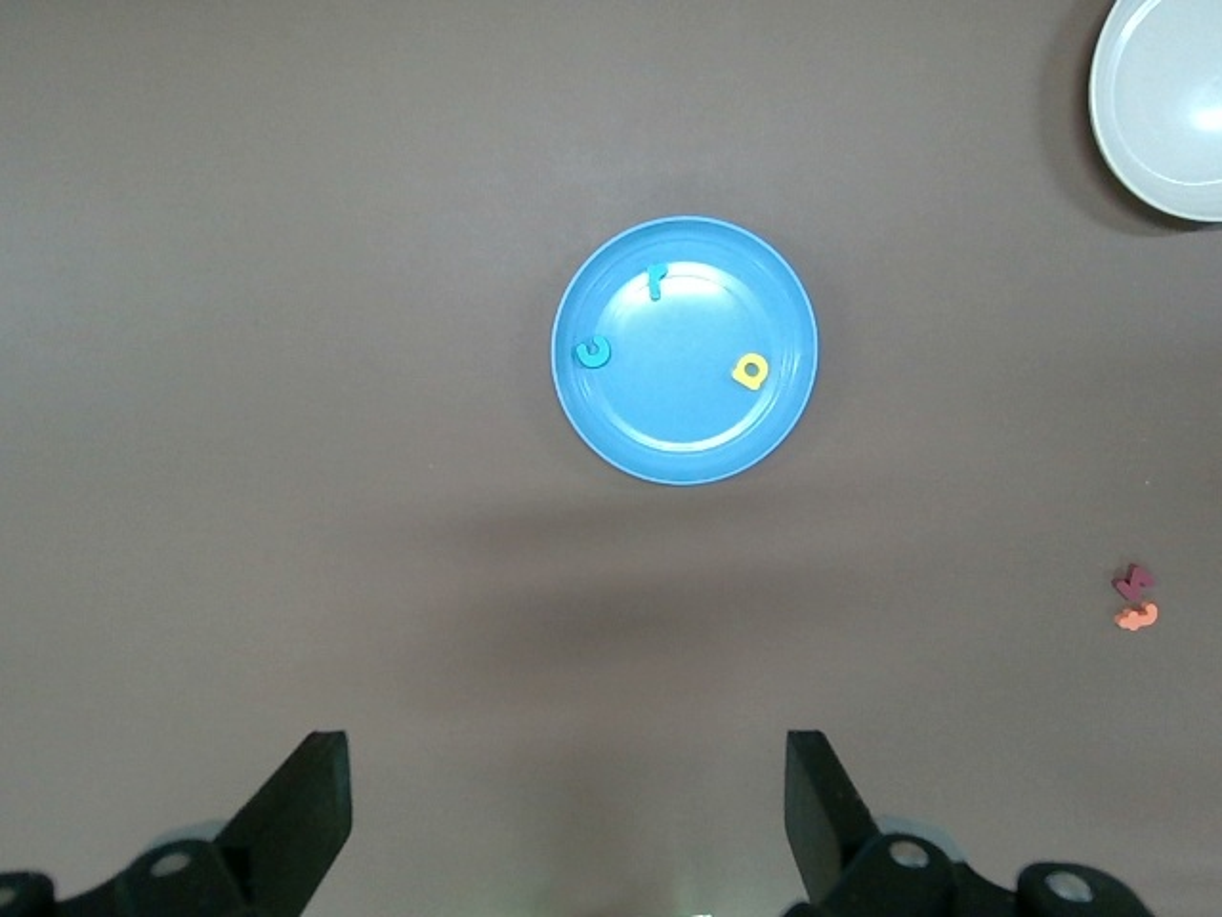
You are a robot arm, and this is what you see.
**Question:** Find a blue plate and give the pixel.
**Answer:** 669,411

